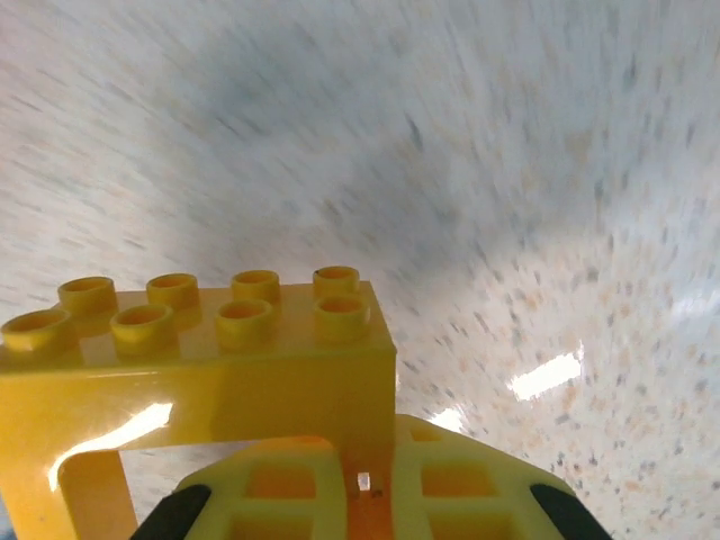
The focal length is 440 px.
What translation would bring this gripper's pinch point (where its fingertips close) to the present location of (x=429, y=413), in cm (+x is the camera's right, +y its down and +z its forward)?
(2.0, 1.0, 4.8)

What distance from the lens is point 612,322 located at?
13.0 cm

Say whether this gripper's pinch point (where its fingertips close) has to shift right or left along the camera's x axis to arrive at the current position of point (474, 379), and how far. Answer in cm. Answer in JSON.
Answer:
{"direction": "right", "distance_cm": 3.4}

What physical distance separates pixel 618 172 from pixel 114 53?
14.8 centimetres

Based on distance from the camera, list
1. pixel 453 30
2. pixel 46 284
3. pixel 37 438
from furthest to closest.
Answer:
pixel 46 284 > pixel 453 30 > pixel 37 438

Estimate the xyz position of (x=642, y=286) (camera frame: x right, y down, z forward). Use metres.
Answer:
(0.082, 0.003, 0.127)

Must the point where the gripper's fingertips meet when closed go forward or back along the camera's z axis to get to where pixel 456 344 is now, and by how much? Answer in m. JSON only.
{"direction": "forward", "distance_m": 0.042}

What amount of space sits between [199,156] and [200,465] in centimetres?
10.4

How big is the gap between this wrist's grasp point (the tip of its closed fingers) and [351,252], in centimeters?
5.7

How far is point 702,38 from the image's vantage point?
0.113m

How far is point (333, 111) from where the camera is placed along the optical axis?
0.125m

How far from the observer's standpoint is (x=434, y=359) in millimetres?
137

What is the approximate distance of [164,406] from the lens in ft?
0.218

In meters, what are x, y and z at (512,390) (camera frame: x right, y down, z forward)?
(0.047, 0.036, 0.137)

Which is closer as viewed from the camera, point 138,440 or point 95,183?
point 138,440

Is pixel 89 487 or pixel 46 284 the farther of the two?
pixel 46 284

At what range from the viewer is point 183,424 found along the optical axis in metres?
0.067

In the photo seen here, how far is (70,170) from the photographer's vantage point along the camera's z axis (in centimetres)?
13.5

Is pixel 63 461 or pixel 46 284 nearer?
pixel 63 461

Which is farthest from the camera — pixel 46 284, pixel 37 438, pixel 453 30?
pixel 46 284

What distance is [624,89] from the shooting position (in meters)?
0.117

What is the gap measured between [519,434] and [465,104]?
0.336 feet

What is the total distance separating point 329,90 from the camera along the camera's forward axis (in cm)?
12.4

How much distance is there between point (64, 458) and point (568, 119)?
13.6 centimetres

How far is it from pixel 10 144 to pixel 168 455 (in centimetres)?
11.3

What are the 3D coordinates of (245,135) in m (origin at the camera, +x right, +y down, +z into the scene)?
(-0.034, -0.041, 0.128)

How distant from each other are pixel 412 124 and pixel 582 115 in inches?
1.82
